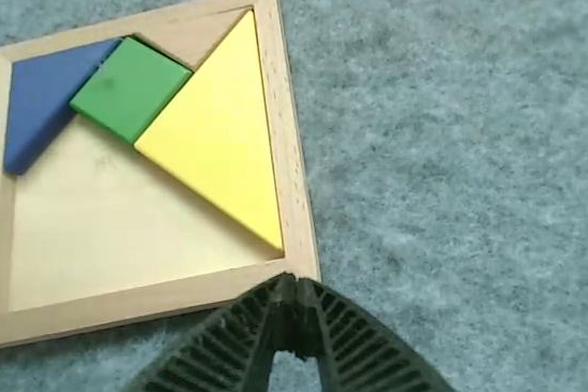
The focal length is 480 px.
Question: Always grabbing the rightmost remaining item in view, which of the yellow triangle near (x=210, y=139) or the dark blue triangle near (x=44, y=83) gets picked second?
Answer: The dark blue triangle.

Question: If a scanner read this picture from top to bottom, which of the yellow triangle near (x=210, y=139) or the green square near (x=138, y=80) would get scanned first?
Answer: The green square.

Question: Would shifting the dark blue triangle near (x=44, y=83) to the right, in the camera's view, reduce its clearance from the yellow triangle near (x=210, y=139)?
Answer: Yes.

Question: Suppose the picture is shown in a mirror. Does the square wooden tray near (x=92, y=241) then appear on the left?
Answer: No.

